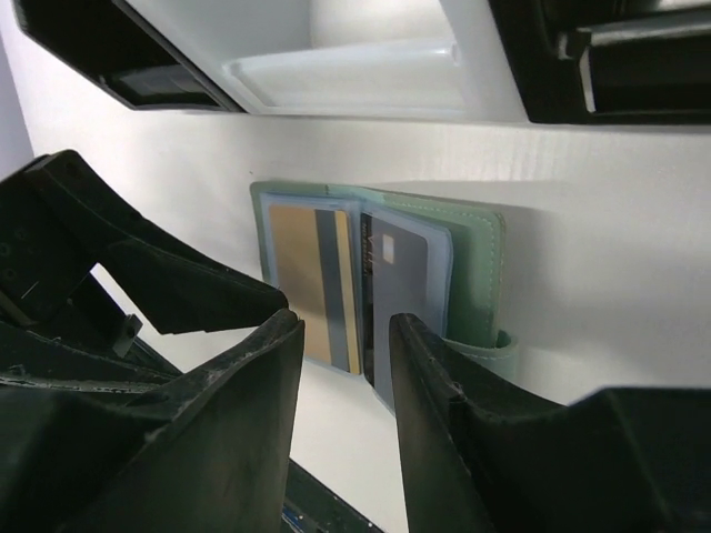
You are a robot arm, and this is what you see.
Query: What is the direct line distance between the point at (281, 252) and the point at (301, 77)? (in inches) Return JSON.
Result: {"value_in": 4.2}
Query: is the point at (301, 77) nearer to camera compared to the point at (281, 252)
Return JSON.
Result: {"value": true}
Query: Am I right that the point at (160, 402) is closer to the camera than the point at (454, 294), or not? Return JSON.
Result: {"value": true}
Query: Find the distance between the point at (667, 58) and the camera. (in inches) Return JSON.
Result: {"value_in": 3.3}
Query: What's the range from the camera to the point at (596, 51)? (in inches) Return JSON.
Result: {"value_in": 3.5}
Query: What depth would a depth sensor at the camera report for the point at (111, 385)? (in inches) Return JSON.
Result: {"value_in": 5.7}
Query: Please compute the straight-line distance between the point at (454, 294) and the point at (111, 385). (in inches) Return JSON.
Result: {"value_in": 4.9}
